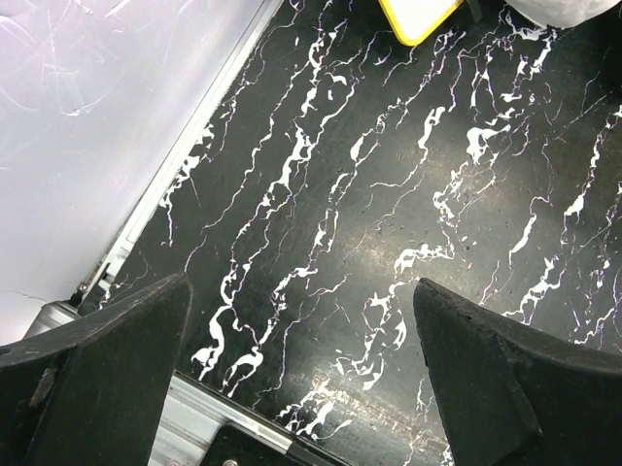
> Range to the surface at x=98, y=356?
8.6 cm
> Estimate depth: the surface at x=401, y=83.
40.6 cm
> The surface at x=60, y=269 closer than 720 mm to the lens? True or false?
True
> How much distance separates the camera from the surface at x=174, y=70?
35.0 cm
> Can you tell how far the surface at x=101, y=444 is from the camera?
8.7 cm
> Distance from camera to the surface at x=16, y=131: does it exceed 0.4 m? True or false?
False
